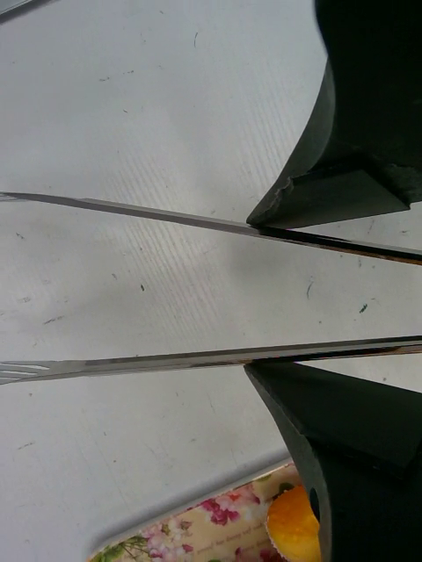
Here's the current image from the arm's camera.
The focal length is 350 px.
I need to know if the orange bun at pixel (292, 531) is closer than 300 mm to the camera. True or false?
True
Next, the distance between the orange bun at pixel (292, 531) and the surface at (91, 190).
About 271 mm
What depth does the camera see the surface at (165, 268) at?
About 248 mm
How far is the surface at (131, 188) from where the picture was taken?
About 238 mm
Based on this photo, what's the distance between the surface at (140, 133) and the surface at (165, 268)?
About 93 mm
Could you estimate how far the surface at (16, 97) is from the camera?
About 225 mm
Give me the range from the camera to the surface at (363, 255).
About 253 mm
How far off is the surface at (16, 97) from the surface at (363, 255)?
About 263 mm
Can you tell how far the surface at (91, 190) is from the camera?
About 237 mm
